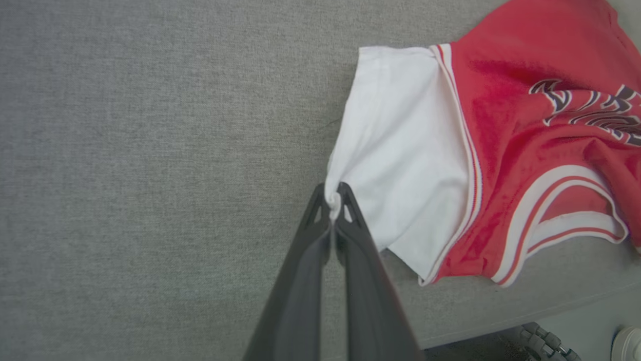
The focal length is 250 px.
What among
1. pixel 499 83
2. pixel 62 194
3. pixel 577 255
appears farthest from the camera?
pixel 577 255

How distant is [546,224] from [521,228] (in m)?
0.038

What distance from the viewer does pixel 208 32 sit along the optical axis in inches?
5.93

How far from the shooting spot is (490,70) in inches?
7.04

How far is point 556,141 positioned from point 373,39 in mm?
170

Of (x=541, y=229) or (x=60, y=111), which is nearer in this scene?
(x=60, y=111)

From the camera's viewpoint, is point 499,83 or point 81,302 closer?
point 81,302

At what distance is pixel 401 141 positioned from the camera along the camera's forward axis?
15.0cm

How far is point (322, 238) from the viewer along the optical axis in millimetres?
77

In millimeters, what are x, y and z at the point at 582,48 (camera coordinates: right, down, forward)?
(229, -116, 201)

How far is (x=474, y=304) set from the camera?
18.0 centimetres

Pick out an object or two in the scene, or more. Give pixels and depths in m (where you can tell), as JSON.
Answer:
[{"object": "white shoe", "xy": [632, 346]}, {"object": "wheel", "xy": [547, 344], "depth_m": 0.365}]

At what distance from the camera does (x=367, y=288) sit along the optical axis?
2.50 inches

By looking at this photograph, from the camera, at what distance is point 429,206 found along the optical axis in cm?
15.8

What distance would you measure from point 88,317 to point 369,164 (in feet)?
0.561

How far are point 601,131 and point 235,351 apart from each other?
1.051ft

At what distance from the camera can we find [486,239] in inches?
6.73

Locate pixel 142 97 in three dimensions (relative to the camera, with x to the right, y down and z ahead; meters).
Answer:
(-0.100, -0.047, 0.139)
